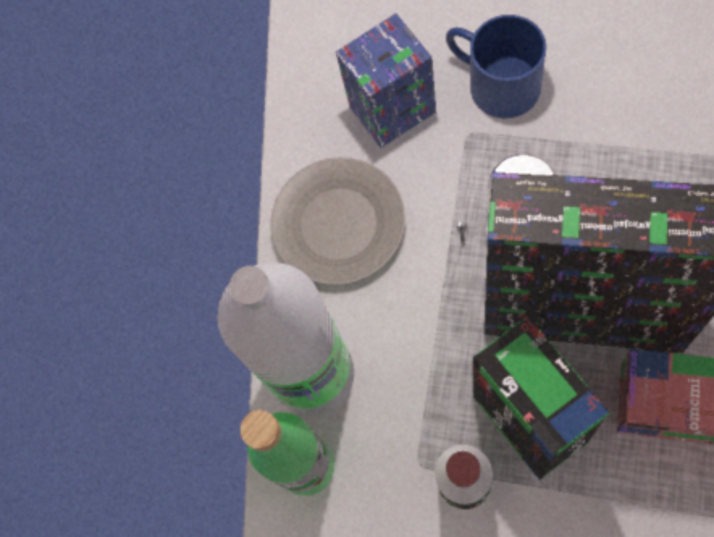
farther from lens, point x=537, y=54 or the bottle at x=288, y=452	Point x=537, y=54
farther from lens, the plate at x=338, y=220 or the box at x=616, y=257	The plate
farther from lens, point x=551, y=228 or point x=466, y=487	Point x=466, y=487
